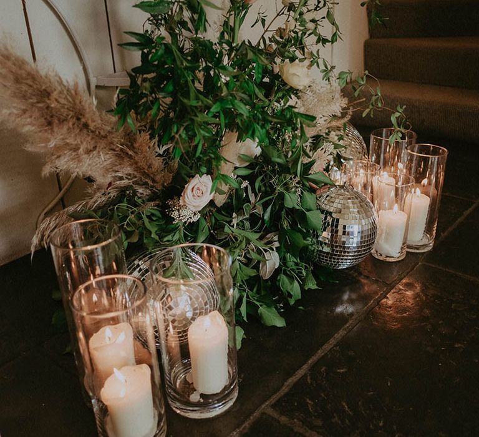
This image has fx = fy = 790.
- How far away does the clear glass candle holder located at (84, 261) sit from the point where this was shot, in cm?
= 137.6
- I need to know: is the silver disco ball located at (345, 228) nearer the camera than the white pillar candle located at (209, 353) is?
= No.
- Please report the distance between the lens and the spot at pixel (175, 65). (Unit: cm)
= 130.0
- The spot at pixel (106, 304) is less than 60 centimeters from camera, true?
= No.
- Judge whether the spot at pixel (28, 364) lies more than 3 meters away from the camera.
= No.
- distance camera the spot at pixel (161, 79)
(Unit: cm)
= 134.9
